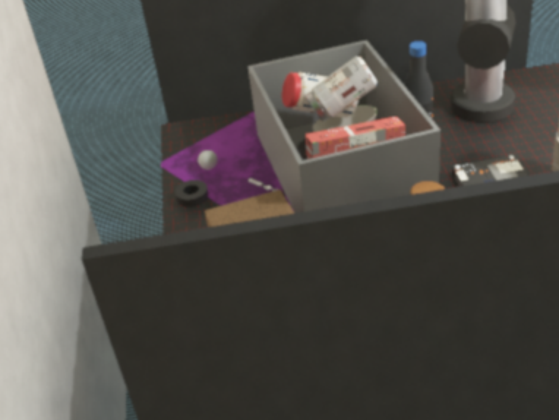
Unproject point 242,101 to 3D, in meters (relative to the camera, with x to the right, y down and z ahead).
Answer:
(-0.100, -0.293, 2.155)

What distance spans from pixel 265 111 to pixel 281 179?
0.14 m

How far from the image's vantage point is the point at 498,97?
1.71 m

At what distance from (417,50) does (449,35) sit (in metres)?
0.65

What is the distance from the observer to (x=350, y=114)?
1626mm

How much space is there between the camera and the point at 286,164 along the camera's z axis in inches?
58.63

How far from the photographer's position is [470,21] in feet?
5.28

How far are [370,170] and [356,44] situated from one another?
0.39m

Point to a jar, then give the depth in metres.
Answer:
[341,88], 1.507 metres

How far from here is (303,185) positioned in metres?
1.39

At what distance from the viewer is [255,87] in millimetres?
1626

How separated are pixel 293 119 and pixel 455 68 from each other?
2.130 ft

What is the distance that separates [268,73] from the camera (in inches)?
65.64

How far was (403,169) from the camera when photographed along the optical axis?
1.43m

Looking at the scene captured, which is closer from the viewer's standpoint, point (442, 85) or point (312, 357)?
point (312, 357)

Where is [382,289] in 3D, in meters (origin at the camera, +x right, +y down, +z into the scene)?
(0.119, 0.091, 0.913)
